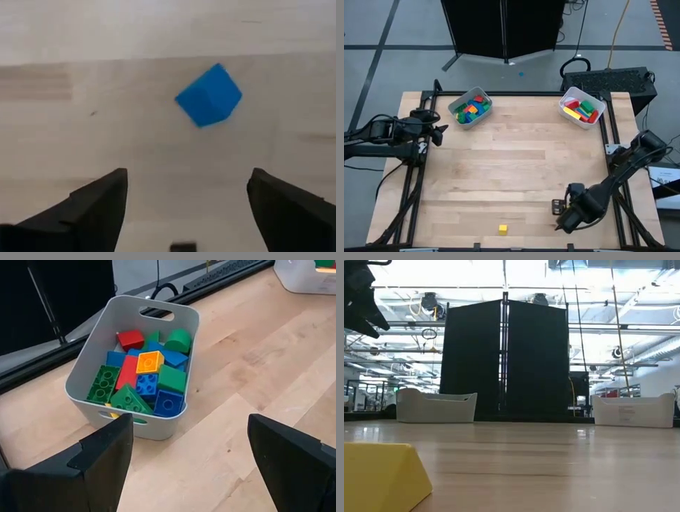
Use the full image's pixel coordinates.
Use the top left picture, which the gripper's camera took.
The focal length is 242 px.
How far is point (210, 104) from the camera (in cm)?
17.3
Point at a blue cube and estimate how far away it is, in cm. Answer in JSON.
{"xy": [209, 94], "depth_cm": 17.0}
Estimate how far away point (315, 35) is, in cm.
15.9
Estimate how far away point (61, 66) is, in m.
0.17
